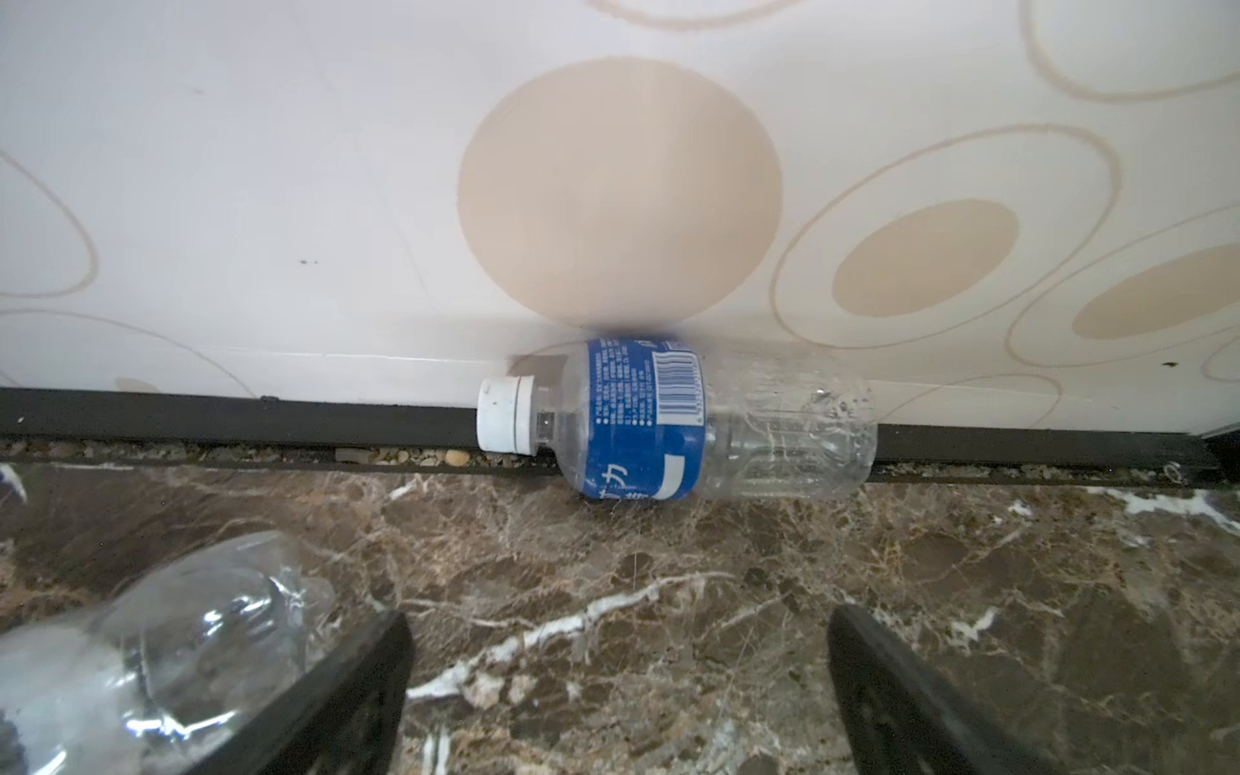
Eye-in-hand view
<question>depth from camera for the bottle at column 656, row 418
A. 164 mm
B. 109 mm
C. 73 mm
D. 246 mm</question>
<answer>A</answer>
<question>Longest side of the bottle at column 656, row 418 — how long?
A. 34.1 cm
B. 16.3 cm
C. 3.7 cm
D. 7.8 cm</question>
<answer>B</answer>
